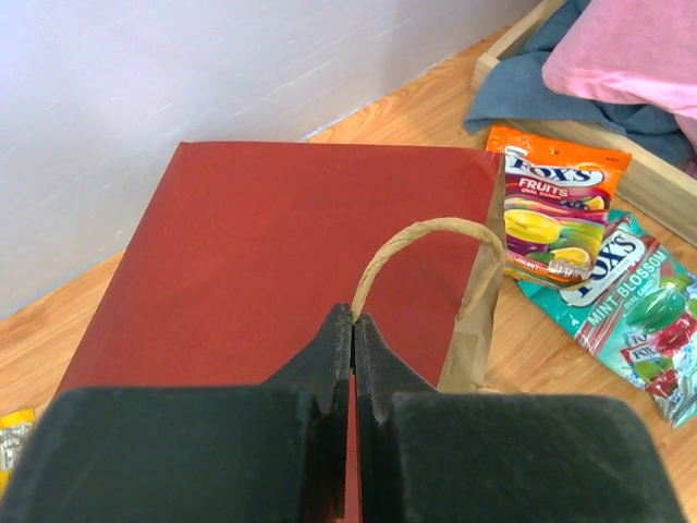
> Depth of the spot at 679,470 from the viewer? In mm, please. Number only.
344
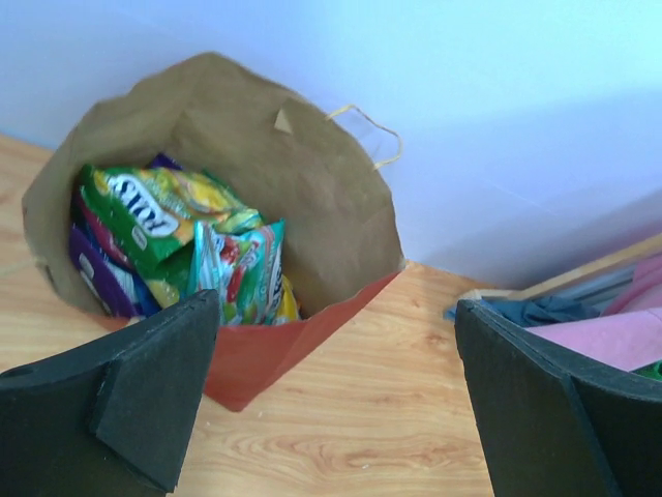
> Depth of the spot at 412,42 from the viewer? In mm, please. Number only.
392
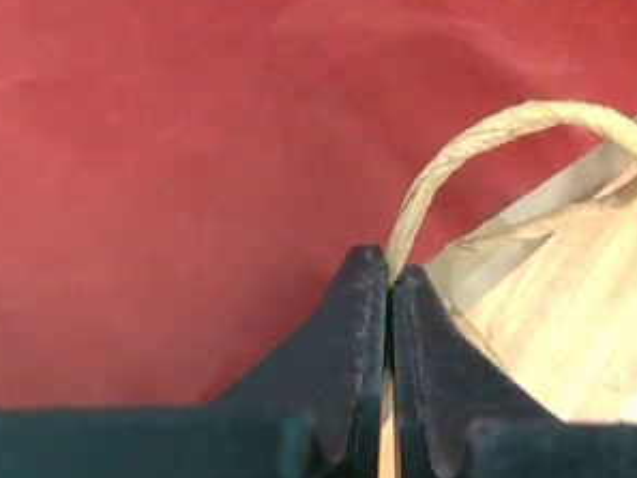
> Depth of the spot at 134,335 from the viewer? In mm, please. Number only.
193
